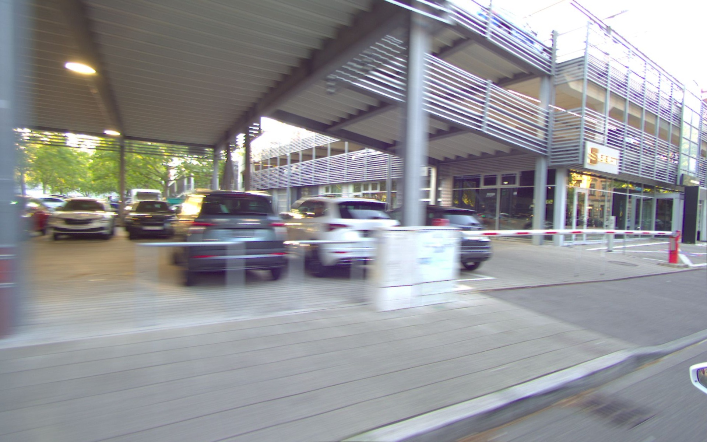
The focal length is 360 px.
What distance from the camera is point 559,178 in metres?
15.3

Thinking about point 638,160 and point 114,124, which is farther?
point 638,160

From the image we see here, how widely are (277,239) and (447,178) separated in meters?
15.6

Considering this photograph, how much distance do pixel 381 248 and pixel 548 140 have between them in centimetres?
1341

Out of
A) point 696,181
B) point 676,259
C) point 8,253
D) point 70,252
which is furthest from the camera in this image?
point 696,181

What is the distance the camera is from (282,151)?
40.7 meters

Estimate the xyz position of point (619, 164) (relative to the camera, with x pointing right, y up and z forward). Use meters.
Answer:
(12.15, 2.63, 16.76)

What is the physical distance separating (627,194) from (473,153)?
12.3 metres

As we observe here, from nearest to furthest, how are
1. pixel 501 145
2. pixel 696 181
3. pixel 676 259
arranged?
pixel 676 259
pixel 501 145
pixel 696 181

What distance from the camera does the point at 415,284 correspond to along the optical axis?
523cm

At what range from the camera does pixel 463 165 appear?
63.0 ft

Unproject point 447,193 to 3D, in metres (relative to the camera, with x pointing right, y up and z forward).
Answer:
(5.06, 1.62, 20.10)

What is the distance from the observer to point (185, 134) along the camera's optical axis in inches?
856

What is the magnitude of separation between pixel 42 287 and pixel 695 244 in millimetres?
24955

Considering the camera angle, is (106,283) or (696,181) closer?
(106,283)

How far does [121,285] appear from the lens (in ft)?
18.8

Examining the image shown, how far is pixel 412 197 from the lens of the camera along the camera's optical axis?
6124 mm

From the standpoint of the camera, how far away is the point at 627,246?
15.5 meters

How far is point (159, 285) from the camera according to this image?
592 centimetres

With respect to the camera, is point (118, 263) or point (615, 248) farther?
point (615, 248)

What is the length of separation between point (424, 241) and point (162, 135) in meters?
21.5

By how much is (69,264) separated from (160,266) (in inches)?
71.3

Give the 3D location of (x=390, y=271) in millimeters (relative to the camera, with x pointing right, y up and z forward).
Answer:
(473, -627, 4959)
